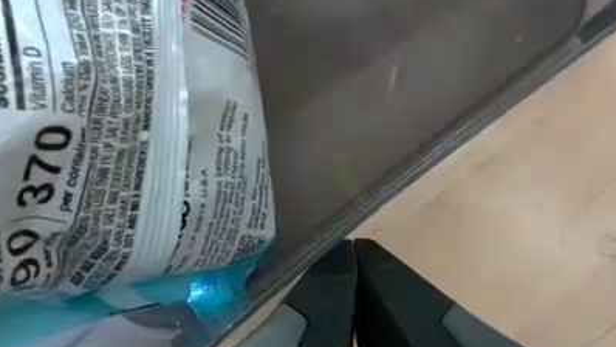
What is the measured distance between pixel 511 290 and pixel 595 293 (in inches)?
0.96

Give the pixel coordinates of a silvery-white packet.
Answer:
[16, 126]

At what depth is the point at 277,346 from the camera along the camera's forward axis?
0.200 feet

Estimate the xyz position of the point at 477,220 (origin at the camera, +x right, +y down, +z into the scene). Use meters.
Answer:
(0.050, 0.014, 0.146)

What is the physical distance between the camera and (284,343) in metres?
0.062

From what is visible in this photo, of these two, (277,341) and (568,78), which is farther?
(568,78)

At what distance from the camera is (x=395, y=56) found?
156 millimetres

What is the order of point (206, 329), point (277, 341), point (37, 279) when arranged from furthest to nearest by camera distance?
1. point (206, 329)
2. point (37, 279)
3. point (277, 341)

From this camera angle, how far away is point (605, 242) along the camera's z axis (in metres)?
0.145

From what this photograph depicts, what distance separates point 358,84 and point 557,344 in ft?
0.310

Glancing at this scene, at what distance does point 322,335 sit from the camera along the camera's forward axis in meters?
0.064

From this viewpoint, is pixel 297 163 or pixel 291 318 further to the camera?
pixel 297 163

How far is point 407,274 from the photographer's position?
86 millimetres

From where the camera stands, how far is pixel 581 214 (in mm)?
147

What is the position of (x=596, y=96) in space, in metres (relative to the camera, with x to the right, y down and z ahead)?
(0.089, -0.024, 0.154)

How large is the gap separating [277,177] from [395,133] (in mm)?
38

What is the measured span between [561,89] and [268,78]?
90 mm

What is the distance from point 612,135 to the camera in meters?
0.151
